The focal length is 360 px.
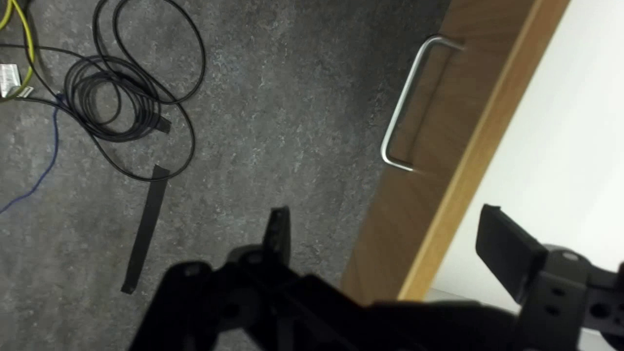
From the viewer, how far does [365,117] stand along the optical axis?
105.1 centimetres

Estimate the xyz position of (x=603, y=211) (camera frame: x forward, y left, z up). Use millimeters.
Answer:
(364, -295, -36)

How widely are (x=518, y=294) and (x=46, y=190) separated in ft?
4.47

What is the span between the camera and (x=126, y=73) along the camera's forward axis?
3.353ft

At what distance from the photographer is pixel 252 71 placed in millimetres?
1016

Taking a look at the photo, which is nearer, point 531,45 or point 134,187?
point 531,45

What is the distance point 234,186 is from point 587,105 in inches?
37.21

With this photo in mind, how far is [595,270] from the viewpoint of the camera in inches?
4.50

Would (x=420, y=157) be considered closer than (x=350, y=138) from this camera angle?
Yes

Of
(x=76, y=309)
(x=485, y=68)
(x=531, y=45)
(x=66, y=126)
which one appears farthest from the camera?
(x=76, y=309)

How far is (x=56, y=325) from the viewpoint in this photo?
1.29 m

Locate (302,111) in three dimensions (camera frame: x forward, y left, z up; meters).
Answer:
(1.049, 0.033, 0.190)

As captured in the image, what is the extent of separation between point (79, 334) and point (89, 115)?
0.81m

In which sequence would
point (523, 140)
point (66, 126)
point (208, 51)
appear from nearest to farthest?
point (523, 140) < point (208, 51) < point (66, 126)

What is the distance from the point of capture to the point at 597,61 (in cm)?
31.6

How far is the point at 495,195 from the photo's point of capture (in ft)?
1.17

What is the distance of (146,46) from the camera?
3.274 feet

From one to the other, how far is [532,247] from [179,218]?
1162 millimetres

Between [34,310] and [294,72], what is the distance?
1237mm

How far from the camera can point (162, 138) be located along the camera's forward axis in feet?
3.54

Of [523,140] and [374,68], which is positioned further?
[374,68]

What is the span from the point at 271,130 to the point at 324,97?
187mm

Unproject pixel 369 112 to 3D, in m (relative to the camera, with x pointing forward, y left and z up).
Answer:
(1.047, -0.163, 0.185)
